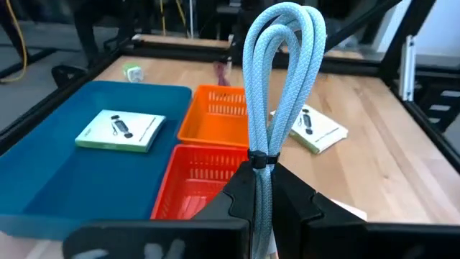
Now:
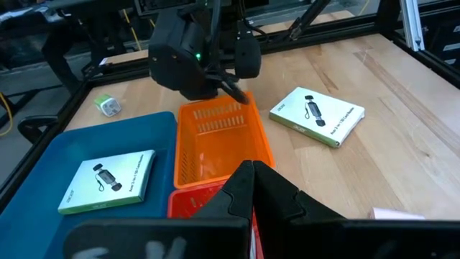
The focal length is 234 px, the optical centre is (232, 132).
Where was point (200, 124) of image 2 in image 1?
[211, 105]
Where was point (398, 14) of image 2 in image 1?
[398, 67]
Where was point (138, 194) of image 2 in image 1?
[145, 145]
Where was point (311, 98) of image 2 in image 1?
[307, 111]
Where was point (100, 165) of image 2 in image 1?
[118, 116]
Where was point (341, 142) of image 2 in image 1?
[321, 150]
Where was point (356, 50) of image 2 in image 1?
[356, 86]
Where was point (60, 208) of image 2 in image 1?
[76, 140]
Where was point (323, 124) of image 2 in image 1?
[310, 133]
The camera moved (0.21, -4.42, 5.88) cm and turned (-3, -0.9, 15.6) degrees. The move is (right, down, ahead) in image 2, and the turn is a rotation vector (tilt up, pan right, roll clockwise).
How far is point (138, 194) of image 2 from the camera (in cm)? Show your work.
Match in image 1: (145, 145)
Lens distortion: small
Without the rotation = (145, 145) rotated by (3, 0.9, -15.6) degrees = (154, 155)
Shift in y = 155 − 194 = -39 px
Pixels from centre = 155 − 132 = 23 px
Depth = (focal length × move down − pixels from centre × move ahead) / shift = (234 × (-4.42) − 23 × 5.88) / (-39) = (-1034.28 − 135.24) / (-39) = -1169.52 / (-39) = 30.0 cm
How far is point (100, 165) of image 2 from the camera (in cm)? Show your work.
Match in image 1: (118, 116)
Lens distortion: small
Without the rotation = (118, 116) rotated by (3, 0.9, -15.6) degrees = (121, 135)
Shift in y = 135 − 165 = -30 px
Pixels from centre = 135 − 132 = 3 px
Depth = (focal length × move down − pixels from centre × move ahead) / shift = (234 × (-4.42) − 3 × 5.88) / (-30) = (-1034.28 − 17.64) / (-30) = -1051.92 / (-30) = 35.1 cm
